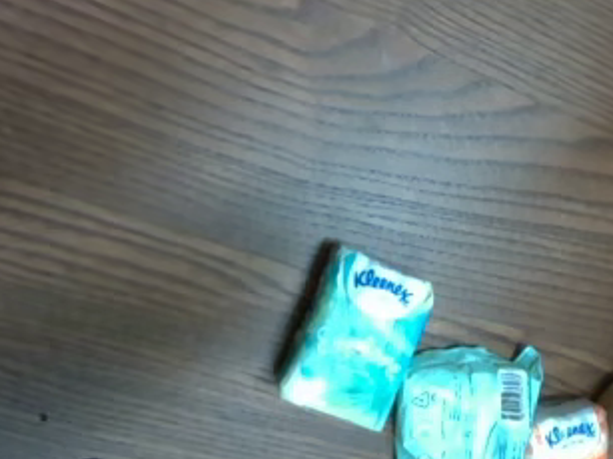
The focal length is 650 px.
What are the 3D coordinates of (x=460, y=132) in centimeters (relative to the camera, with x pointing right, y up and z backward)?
(7.9, 5.0, -32.7)

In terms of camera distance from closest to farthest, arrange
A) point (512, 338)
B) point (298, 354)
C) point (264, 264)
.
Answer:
point (298, 354) < point (264, 264) < point (512, 338)

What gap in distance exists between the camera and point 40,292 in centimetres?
30.4

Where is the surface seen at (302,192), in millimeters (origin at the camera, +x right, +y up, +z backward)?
(-1, 17, -317)

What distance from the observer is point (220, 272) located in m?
0.314

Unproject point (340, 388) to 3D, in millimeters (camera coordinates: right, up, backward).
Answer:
(16, -72, -294)

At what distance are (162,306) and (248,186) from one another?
6.7 cm

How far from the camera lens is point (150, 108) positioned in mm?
307

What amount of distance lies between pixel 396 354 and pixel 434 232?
69 mm

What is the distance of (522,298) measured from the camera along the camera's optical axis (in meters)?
0.337

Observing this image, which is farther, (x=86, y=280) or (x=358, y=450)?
(x=358, y=450)

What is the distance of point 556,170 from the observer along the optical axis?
1.102 ft

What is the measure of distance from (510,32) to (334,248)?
0.144 metres

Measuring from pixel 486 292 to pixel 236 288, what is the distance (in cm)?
12.8

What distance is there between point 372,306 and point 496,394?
8.0 centimetres

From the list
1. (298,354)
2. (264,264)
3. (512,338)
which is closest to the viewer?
(298,354)

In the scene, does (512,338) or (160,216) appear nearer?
(160,216)

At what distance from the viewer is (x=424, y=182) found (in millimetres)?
326

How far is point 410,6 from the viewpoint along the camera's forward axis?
321 millimetres

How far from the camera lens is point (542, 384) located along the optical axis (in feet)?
1.116

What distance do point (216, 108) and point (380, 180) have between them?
0.270 feet

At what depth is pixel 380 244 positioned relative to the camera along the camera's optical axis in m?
0.324
